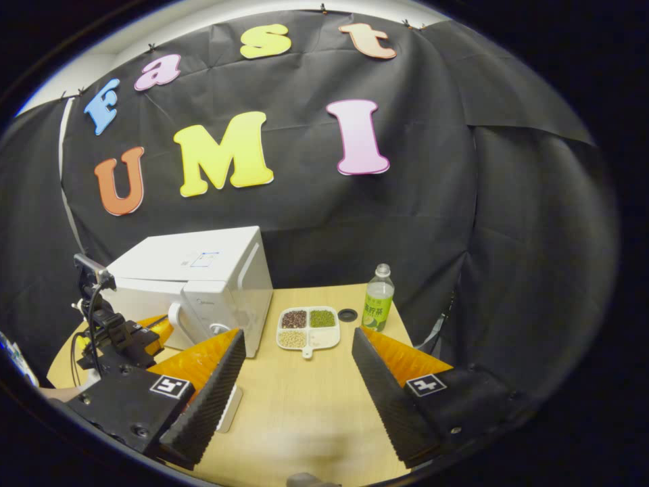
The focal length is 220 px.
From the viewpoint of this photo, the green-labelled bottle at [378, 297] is 43.8 cm away.
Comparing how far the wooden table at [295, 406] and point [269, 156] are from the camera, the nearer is the wooden table at [295, 406].
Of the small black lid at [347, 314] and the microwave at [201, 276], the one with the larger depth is the small black lid.
